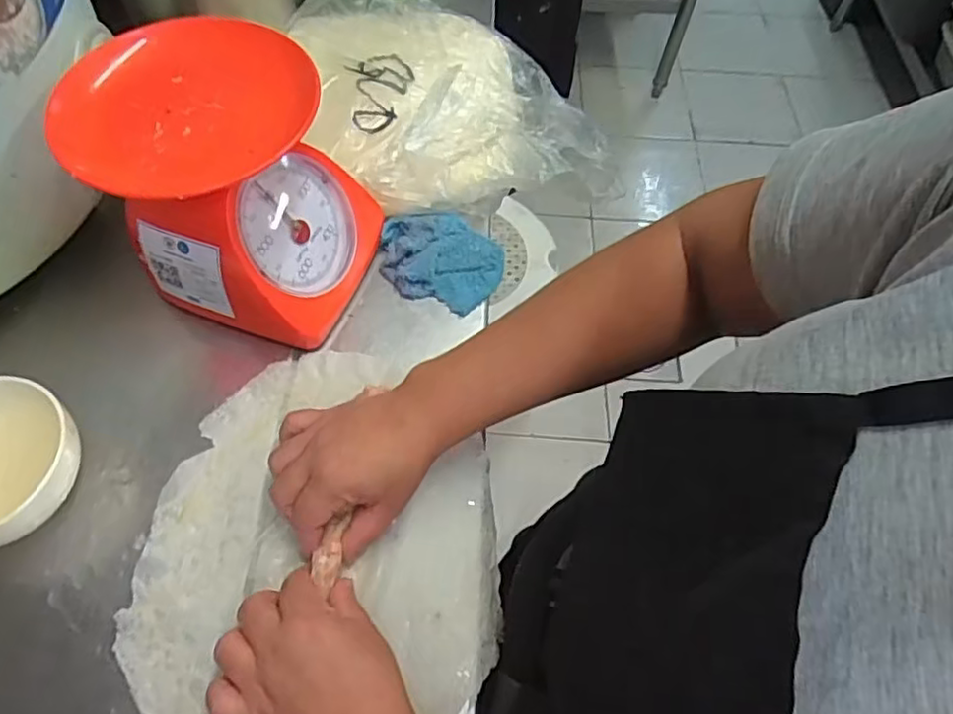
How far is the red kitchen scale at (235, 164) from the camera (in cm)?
47.3
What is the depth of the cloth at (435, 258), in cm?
53.0
